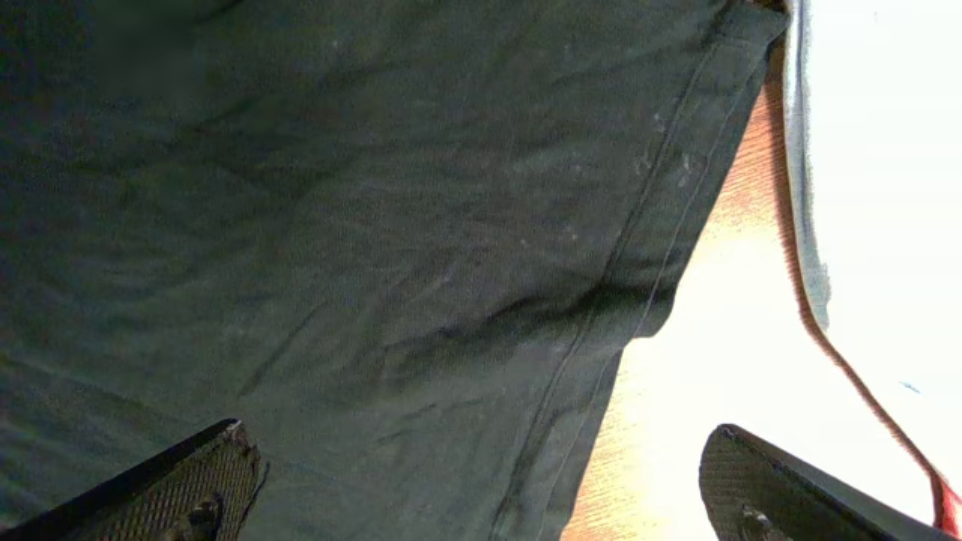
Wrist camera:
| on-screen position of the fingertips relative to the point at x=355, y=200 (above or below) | Below. |
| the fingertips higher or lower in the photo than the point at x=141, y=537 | Higher. |
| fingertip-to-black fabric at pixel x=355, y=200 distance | 6.4 in. |
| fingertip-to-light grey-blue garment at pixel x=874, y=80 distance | 9.3 in. |
